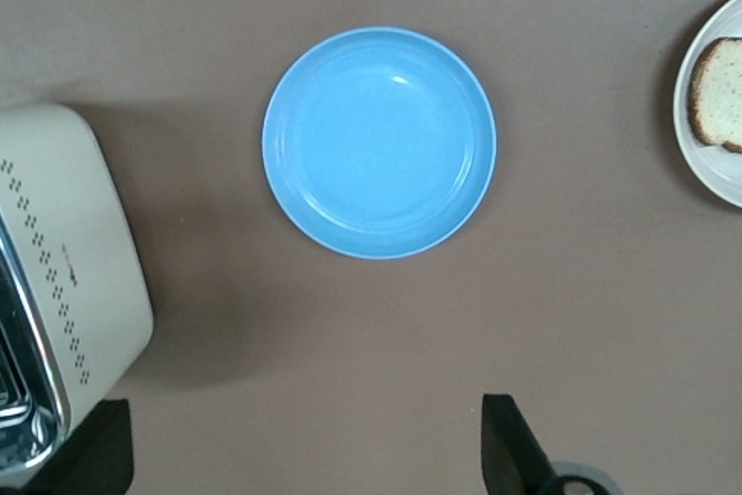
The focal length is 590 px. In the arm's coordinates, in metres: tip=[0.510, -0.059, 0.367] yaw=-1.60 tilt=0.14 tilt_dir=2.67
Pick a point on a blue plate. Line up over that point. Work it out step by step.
Blue plate: pixel (379, 141)
Where the gripper would land: (361, 167)
Offset right in the picture ≈ 0.016 m
Offset up in the picture ≈ 0.022 m
Picture right, in the arm's axes = (cos(yaw), sin(yaw)) = (cos(-1.60), sin(-1.60)) = (-0.029, -1.000)
Picture up, in the arm's axes = (-sin(yaw), cos(yaw)) = (1.000, -0.029)
Move = offset right * picture right + offset up * picture up = 0.016 * (-0.029, -1.000) + 0.022 * (1.000, -0.029) = (0.022, -0.017) m
Goal = tip + move = (0.510, -0.059) + (0.022, -0.017) = (0.532, -0.076) m
Length of the move = sqrt(0.022^2 + (-0.017)^2) = 0.028 m
Lined up to begin with (within 0.02 m)? 0.028 >= 0.02, so no
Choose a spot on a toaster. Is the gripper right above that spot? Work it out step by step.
Toaster: pixel (23, 255)
Where the gripper would land: (361, 167)
Offset right in the picture ≈ -0.216 m
Offset up in the picture ≈ -0.027 m
Picture right, in the arm's axes = (cos(yaw), sin(yaw)) = (cos(-1.60), sin(-1.60)) = (-0.029, -1.000)
Picture up, in the arm's axes = (-sin(yaw), cos(yaw)) = (1.000, -0.029)
Move = offset right * picture right + offset up * picture up = -0.216 * (-0.029, -1.000) + (-0.027) * (1.000, -0.029) = (-0.021, 0.217) m
Goal = tip + move = (0.510, -0.059) + (-0.021, 0.217) = (0.489, 0.158) m
Length of the move = sqrt((-0.021)^2 + 0.217^2) = 0.218 m
Lined up (within 0.02 m)? 0.218 >= 0.02, so no
